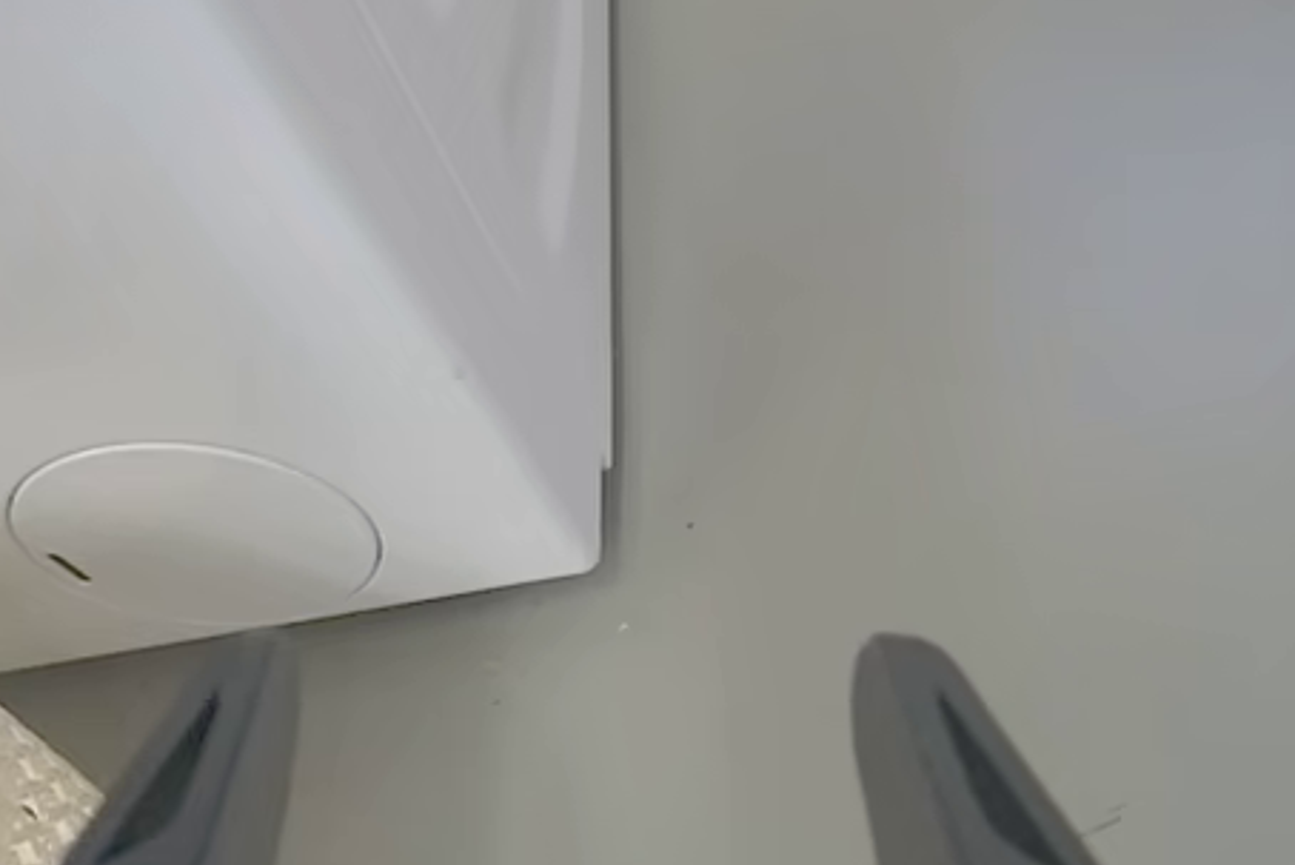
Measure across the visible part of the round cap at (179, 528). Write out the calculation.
True size ≈ 10.5 cm
Opposite edges: (24, 481), (362, 585)
Apparent size = √((362 - 24)² + (585 - 481)²) = 354 px
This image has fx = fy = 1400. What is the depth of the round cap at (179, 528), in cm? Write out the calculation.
Depth = focal length · true size / apparent size = 1400 · 10.5 / 354 = 41.5 cm
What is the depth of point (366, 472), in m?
0.378
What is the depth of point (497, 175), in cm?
38.6
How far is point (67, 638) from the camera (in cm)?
47.2
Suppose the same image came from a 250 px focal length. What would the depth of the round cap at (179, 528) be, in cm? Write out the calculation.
Depth = focal length · true size / apparent size = 250 · 10.5 / 354 = 7.4 cm
